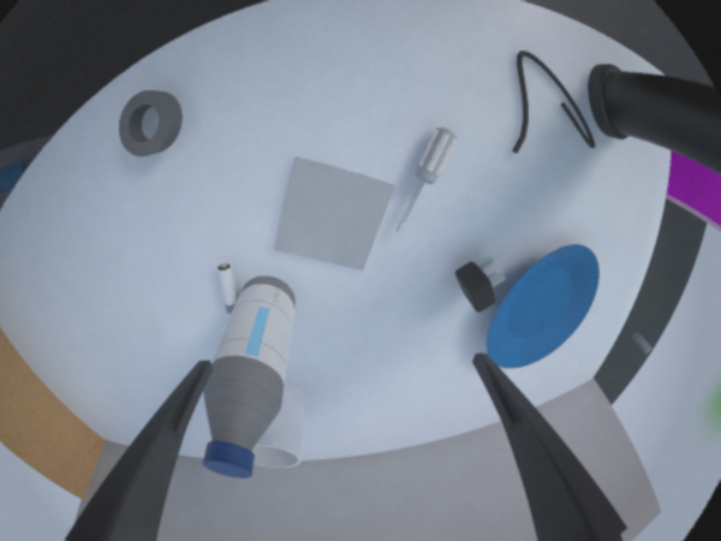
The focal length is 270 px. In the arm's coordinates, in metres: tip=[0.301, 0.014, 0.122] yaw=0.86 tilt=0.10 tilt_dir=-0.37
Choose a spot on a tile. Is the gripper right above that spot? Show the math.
Tile: at (331, 213)
Going straight down, the gripper lands at: (332, 221)
Gap right in the picture ≈ -0.002 m
Gap up in the picture ≈ 0.007 m
Picture right, in the arm's axes = (cos(yaw), sin(yaw)) = (cos(0.86), sin(0.86)) = (0.652, 0.758)
Picture up, in the arm's axes = (-sin(yaw), cos(yaw)) = (-0.758, 0.652)
Move = gap right × picture right + gap up × picture up = -0.002 × (0.652, 0.758) + 0.007 × (-0.758, 0.652) = (-0.007, 0.003) m
New position = tip + move = (0.301, 0.014) + (-0.007, 0.003) = (0.294, 0.017) m
Distance to move = √((-0.007)² + 0.003²) = 0.008 m
Lined up (within 0.02 m)? 0.008 < 0.02, so yes
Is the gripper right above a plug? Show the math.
Plug: at (478, 284)
Going straight down, the gripper lands at: (332, 221)
Gap right in the picture ≈ 0.127 m
Gap up in the picture ≈ -0.046 m
Picture right, in the arm's axes = (cos(yaw), sin(yaw)) = (cos(0.86), sin(0.86)) = (0.652, 0.758)
Picture up, in the arm's axes = (-sin(yaw), cos(yaw)) = (-0.758, 0.652)
Move = gap right × picture right + gap up × picture up = 0.127 × (0.652, 0.758) + (-0.046) × (-0.758, 0.652) = (0.118, 0.066) m
New position = tip + move = (0.301, 0.014) + (0.118, 0.066) = (0.419, 0.080) m
Distance to move = √(0.118² + 0.066²) = 0.135 m
Lined up (within 0.02 m)? 0.135 ≥ 0.02, so no
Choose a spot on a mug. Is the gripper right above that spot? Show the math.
Mug: at (284, 432)
Going straight down, the gripper lands at: (332, 221)
Gap right in the picture ≈ -0.066 m
Gap up in the picture ≈ -0.211 m
Picture right, in the arm's axes = (cos(yaw), sin(yaw)) = (cos(0.86), sin(0.86)) = (0.652, 0.758)
Picture up, in the arm's axes = (-sin(yaw), cos(yaw)) = (-0.758, 0.652)
Move = gap right × picture right + gap up × picture up = -0.066 × (0.652, 0.758) + (-0.211) × (-0.758, 0.652) = (0.117, -0.188) m
New position = tip + move = (0.301, 0.014) + (0.117, -0.188) = (0.418, -0.174) m
Distance to move = √(0.117² + (-0.188)²) = 0.221 m
Lined up (within 0.02 m)? 0.221 ≥ 0.02, so no
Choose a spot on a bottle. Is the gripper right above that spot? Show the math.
Bottle: at (248, 375)
Going straight down, the gripper lands at: (332, 221)
Gap right in the picture ≈ -0.057 m
Gap up in the picture ≈ -0.054 m
Picture right, in the arm's axes = (cos(yaw), sin(yaw)) = (cos(0.86), sin(0.86)) = (0.652, 0.758)
Picture up, in the arm's axes = (-sin(yaw), cos(yaw)) = (-0.758, 0.652)
Move = gap right × picture right + gap up × picture up = -0.057 × (0.652, 0.758) + (-0.054) × (-0.758, 0.652) = (0.004, -0.078) m
New position = tip + move = (0.301, 0.014) + (0.004, -0.078) = (0.305, -0.064) m
Distance to move = √(0.004² + (-0.078)²) = 0.078 m
Lined up (within 0.02 m)? 0.078 ≥ 0.02, so no
